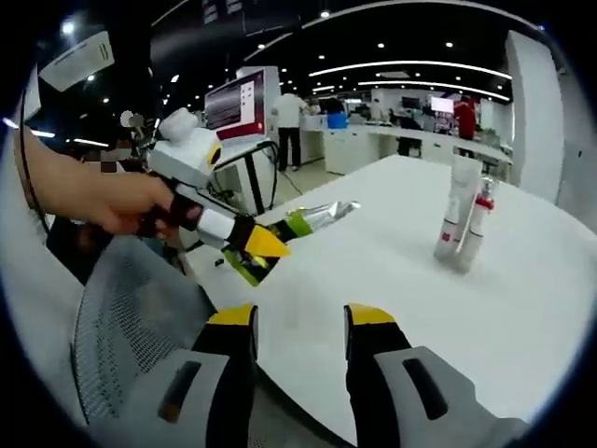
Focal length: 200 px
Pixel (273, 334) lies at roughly 0.232 meters from the camera.
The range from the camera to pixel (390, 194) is 0.567 meters.
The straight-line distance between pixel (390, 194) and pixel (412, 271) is 0.333 meters.
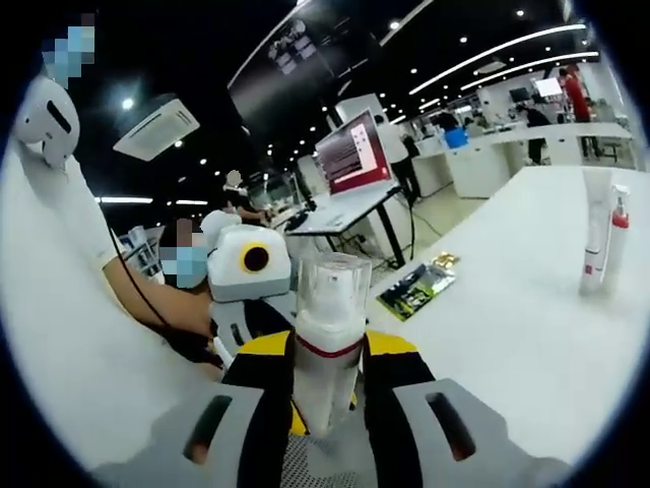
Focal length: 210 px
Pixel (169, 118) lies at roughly 1.594 meters from the camera.
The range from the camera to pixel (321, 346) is 0.088 meters.
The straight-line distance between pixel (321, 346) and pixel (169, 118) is 2.682 meters.
